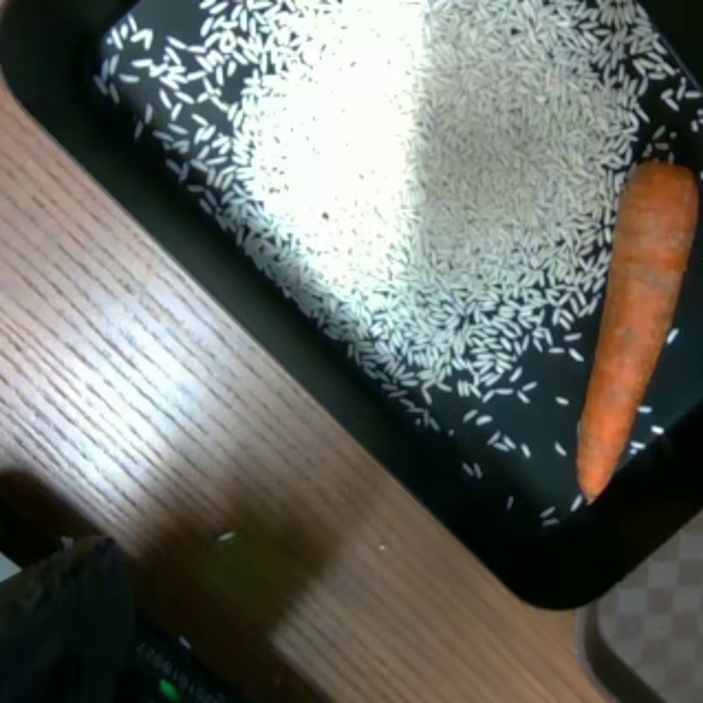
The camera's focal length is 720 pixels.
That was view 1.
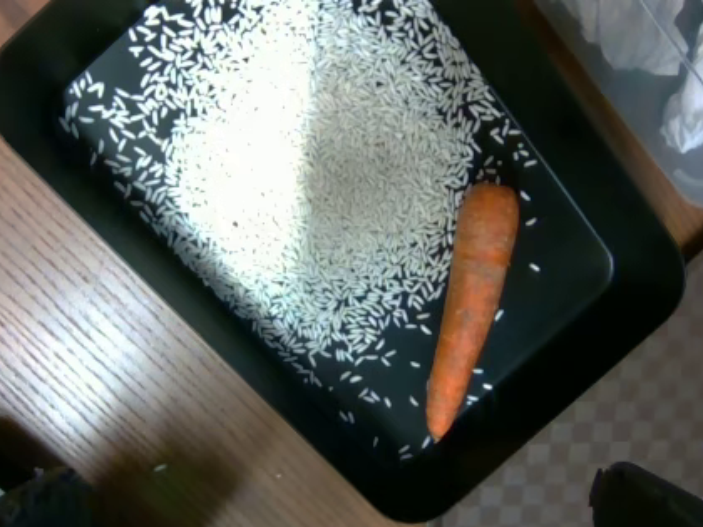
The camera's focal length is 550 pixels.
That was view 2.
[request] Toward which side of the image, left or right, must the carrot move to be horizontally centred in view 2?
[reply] left
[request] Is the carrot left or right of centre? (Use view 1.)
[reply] right
